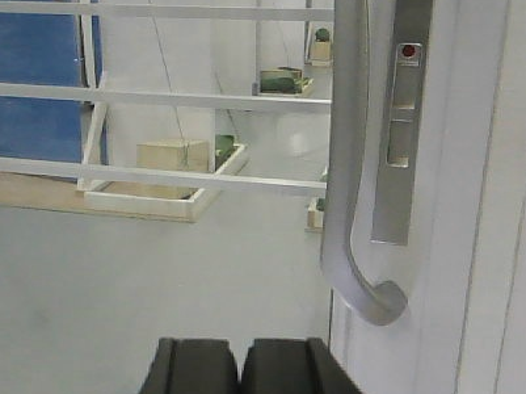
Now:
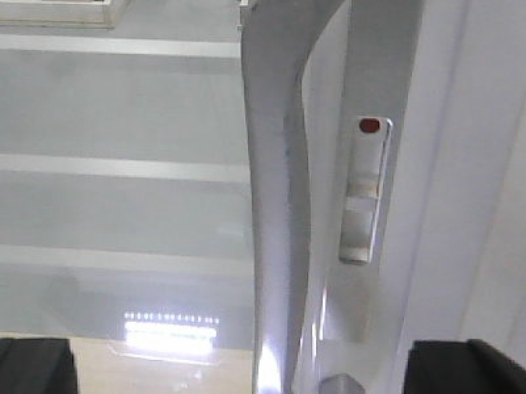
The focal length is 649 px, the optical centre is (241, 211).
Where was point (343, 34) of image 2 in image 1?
out of view
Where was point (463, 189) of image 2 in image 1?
[472, 107]
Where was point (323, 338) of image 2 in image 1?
[374, 239]
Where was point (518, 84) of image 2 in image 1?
[500, 26]
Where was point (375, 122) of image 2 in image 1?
[412, 48]
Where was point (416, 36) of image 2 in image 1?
out of view
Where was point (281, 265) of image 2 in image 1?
[350, 117]
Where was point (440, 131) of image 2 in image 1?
[453, 59]
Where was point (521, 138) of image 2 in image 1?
[507, 69]
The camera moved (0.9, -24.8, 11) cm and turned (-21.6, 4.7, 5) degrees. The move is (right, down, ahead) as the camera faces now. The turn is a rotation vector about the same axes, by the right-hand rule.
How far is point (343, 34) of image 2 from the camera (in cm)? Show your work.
Same point in image 1: out of view, so can't triangulate
Estimated depth ≈ 25.5 cm
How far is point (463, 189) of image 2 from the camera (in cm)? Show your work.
Same point in image 1: (472, 107)
Lens distortion: small
With the camera's turn undone = (472, 107) rotated by (21.6, -4.7, -5) degrees = (420, -189)
Disparity in y = -189 − 189 = -378 px
Pixels from centre = -189 − 211 = -400 px
Depth = (focal length × move down − pixels from centre × move ahead) / disparity = (649 × (-24.8) − (-400) × 11) / (-378) = (-16095.2 − (-4400)) / (-378) = -11695.2 / (-378) = 30.9 cm
